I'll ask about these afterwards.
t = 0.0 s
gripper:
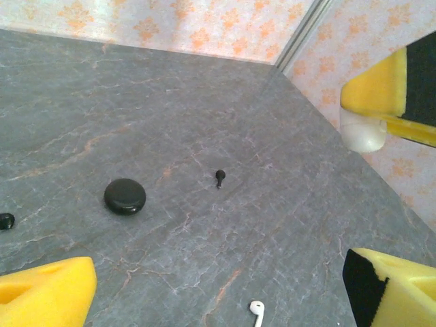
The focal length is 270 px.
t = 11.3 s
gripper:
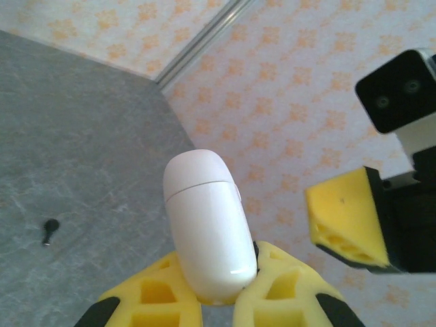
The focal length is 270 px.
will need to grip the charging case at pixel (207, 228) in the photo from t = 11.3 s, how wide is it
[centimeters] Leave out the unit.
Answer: 2.0
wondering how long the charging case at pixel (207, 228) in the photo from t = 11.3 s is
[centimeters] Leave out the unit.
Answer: 3.9
